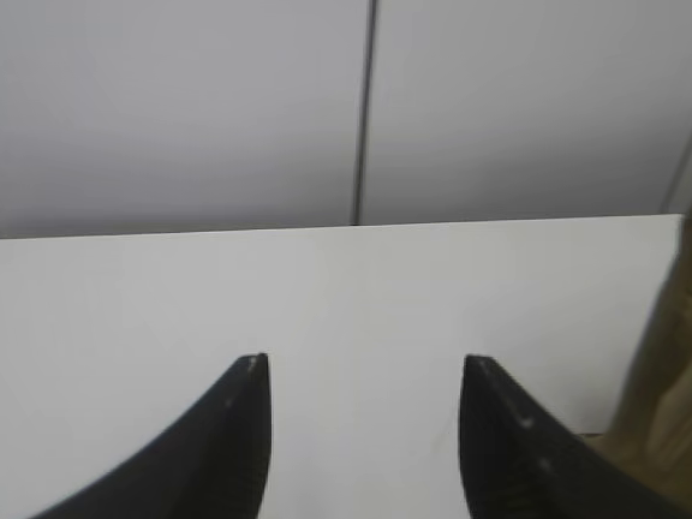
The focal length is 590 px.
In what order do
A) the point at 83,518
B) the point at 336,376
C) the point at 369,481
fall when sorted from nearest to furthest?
the point at 83,518 < the point at 369,481 < the point at 336,376

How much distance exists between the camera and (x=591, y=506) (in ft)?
0.229

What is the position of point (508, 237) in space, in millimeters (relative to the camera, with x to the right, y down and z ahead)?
(144, -20, 523)

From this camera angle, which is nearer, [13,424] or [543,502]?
[543,502]

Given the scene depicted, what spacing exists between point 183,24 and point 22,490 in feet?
1.161

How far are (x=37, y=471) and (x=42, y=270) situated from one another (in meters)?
0.188

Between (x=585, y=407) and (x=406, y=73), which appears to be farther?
(x=406, y=73)

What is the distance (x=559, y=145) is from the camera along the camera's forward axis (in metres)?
0.613

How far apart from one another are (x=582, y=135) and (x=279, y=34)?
0.326 meters

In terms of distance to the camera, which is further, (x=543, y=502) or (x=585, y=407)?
(x=585, y=407)

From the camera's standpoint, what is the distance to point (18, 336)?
0.403 meters

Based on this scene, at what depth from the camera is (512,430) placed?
8.8 cm

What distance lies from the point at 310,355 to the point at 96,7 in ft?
1.041

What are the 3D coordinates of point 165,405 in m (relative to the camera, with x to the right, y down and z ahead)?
(-0.108, 0.087, 0.360)

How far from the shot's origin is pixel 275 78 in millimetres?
524

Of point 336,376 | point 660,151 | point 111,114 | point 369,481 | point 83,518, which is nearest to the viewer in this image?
point 83,518

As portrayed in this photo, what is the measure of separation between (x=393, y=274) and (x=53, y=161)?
1.053 feet

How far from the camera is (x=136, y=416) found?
353 millimetres

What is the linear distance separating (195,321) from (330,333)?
9.6cm

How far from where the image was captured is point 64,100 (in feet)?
1.646

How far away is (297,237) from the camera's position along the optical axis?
1.680ft

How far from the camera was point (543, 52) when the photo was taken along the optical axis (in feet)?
1.803

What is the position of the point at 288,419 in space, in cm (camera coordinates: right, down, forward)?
(-3.4, 9.5, 35.4)
